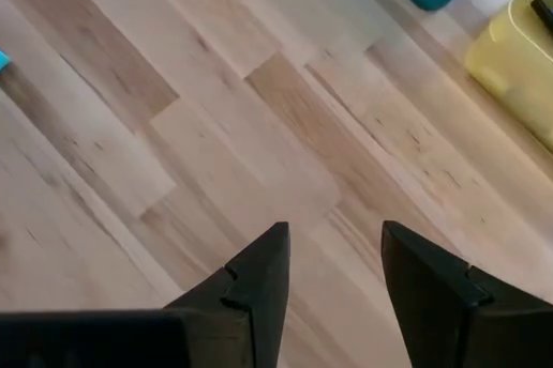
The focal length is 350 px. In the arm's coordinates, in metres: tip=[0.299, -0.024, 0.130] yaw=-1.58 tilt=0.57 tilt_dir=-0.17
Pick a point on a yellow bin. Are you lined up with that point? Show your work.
Yellow bin: pixel (520, 64)
Going straight down, the gripper lands at: (301, 241)
Error right in the picture: about 0.164 m
Error up in the picture: about 0.132 m
Picture right, in the arm's axes = (cos(yaw), sin(yaw)) = (cos(-1.58), sin(-1.58)) = (-0.009, -1.000)
Picture up, in the arm's axes = (-sin(yaw), cos(yaw)) = (1.000, -0.009)
Move = error right * picture right + error up * picture up = 0.164 * (-0.009, -1.000) + 0.132 * (1.000, -0.009) = (0.131, -0.165) m
New position = tip + move = (0.299, -0.024) + (0.131, -0.165) = (0.430, -0.189) m
Length of the move = sqrt(0.131^2 + (-0.165)^2) = 0.211 m
Lined up (within 0.02 m)? 0.211 >= 0.02, so no
